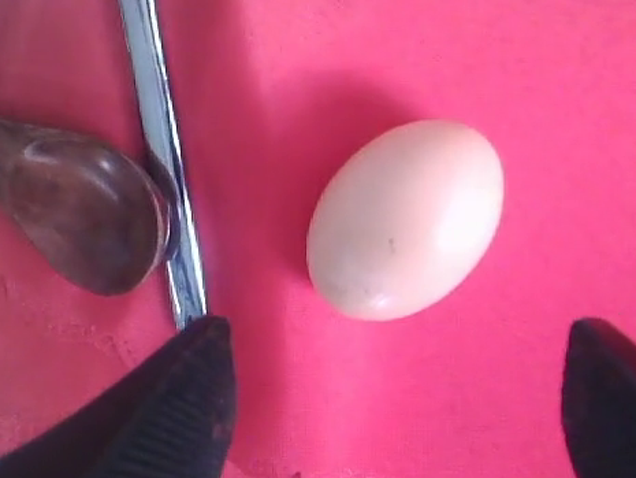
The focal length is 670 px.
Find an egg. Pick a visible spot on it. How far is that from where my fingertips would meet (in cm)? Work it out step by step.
Where the fingertips would meet: pixel (405, 368), depth ~ 12.0 cm
Egg: pixel (406, 215), depth ~ 15.6 cm
Ahead = object depth - fingertip depth = 15.6 - 12.0 = 3.6 cm
Right of the fingertips ~ 0.1 cm
Down from the fingertips ~ -2.5 cm
Distance = sqrt(ahead**2 + right**2 + down**2) = sqrt(3.6**2 + 0.1**2 + (-2.5)**2) = 4.4 cm
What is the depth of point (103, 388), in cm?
21.5
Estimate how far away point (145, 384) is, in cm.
9.1
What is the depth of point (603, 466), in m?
0.102
